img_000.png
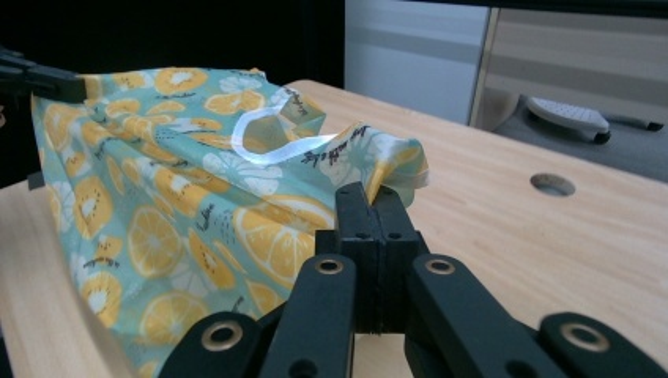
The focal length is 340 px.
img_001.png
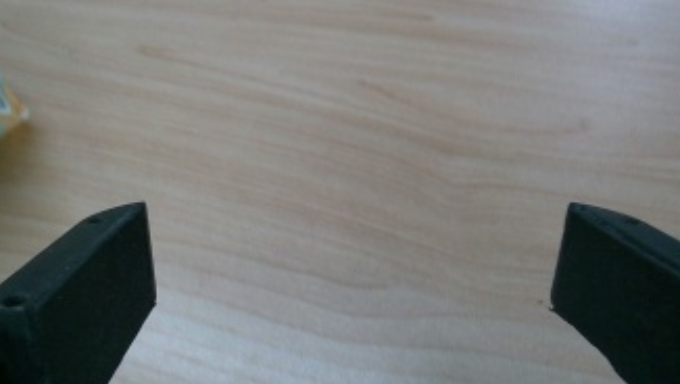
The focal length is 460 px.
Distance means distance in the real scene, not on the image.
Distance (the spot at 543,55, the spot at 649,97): 48 mm
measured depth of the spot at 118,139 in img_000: 245 mm
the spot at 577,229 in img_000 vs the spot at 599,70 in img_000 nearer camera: The spot at 577,229 in img_000
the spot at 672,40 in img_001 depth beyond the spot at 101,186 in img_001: 48 mm
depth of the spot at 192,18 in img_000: 1120 mm
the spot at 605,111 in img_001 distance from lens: 197 mm
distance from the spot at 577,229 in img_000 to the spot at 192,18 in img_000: 1209 mm
